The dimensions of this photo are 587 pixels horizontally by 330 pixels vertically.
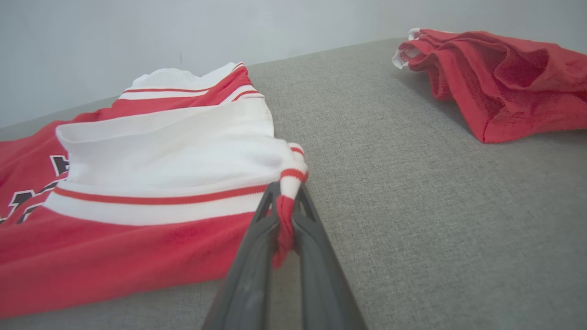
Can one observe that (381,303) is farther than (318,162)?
No

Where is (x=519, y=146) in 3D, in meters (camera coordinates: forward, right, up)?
(0.158, 0.164, 0.026)

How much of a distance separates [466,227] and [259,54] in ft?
1.750

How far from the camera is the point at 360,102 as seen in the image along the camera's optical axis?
214 millimetres

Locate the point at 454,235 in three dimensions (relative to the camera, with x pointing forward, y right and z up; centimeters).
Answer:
(12.2, 8.7, -2.9)

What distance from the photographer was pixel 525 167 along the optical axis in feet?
0.479

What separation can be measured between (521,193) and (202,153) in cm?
20.3

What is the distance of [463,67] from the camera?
17.0 centimetres

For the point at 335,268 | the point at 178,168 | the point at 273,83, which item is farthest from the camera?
the point at 273,83

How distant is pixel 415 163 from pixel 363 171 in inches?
1.45

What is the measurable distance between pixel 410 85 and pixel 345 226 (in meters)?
0.182

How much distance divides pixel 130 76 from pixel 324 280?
64.9 cm

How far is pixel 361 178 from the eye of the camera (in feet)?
0.500

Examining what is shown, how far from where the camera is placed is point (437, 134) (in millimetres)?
174

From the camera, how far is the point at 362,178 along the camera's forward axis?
15.2 cm

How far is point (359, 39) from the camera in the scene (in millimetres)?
517

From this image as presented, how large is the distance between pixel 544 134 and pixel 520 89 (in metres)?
0.052

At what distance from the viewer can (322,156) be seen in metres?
0.169

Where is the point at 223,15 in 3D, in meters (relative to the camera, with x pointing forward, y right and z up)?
(0.460, -0.147, 0.347)

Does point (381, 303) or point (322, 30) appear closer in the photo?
point (381, 303)

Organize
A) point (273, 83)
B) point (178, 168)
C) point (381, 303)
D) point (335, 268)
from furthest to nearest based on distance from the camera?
point (273, 83) → point (178, 168) → point (381, 303) → point (335, 268)

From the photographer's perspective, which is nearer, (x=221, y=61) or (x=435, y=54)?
(x=435, y=54)

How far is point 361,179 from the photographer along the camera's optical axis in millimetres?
152
